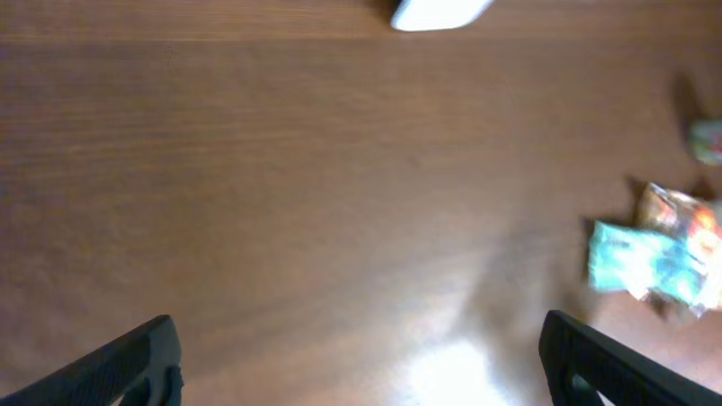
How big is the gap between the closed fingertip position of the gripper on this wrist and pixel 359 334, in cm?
28.1

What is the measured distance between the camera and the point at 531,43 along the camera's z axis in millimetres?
443

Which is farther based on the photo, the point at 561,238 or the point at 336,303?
the point at 561,238

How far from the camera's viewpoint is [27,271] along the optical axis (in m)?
0.270

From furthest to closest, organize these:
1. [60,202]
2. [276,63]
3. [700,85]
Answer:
[700,85]
[276,63]
[60,202]

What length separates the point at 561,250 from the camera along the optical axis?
0.455m

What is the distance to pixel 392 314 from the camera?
14.67 inches

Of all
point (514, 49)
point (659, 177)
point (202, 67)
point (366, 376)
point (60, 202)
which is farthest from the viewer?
point (659, 177)

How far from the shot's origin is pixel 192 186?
0.310 metres

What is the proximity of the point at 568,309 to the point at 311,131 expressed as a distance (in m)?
0.383

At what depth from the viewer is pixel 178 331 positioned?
304mm

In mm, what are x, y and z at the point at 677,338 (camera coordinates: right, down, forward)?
(461, 198, 530)

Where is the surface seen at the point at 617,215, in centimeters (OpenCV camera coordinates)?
(34.6, 1.6, 49.1)

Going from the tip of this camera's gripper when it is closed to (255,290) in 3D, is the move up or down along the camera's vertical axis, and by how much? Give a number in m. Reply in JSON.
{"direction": "down", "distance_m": 0.043}

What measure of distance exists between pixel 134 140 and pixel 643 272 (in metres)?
0.598

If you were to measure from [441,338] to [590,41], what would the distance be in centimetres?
42.9

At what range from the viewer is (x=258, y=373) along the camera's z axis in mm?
326

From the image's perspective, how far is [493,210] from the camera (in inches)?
16.50

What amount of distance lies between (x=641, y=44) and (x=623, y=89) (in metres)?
0.080

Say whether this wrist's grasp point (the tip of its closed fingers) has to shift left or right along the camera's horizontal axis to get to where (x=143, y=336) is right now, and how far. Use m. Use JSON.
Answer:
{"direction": "left", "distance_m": 0.047}

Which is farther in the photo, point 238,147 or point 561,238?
point 561,238

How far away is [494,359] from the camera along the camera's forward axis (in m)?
0.417

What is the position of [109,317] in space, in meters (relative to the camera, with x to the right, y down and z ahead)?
(-0.200, 0.090, 0.287)

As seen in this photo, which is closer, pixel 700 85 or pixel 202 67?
pixel 202 67

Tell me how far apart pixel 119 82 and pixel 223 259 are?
6.56 inches

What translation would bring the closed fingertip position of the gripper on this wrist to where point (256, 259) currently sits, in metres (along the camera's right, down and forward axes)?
(-0.093, 0.016, 0.232)

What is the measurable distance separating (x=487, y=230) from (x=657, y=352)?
1.133 feet
